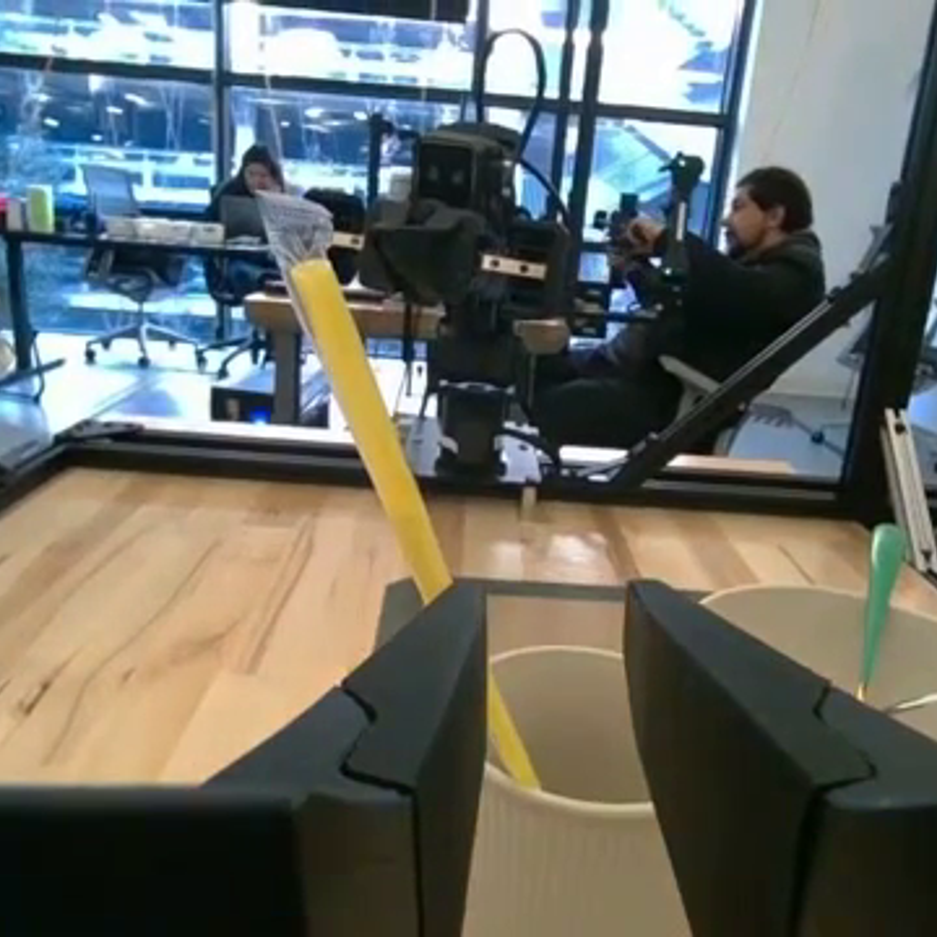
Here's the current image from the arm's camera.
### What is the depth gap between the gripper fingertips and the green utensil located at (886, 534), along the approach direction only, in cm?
about 31.8 cm

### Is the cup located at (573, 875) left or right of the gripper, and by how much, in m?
0.013 m to the right

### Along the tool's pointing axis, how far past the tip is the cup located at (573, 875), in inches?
about 3.1 in

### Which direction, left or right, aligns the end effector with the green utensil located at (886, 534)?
right

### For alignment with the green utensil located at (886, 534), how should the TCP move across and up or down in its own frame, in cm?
20.4 cm to the right; 12.7 cm down

